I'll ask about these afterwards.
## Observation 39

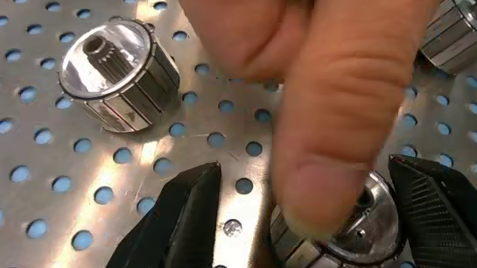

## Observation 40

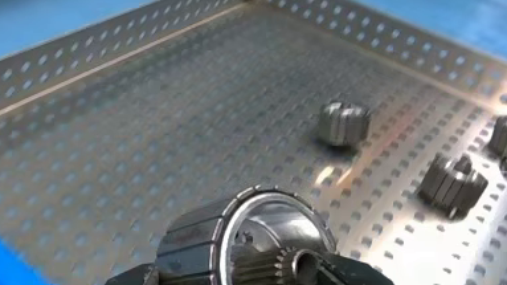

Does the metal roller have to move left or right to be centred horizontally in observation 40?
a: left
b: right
a
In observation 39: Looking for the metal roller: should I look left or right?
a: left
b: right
a
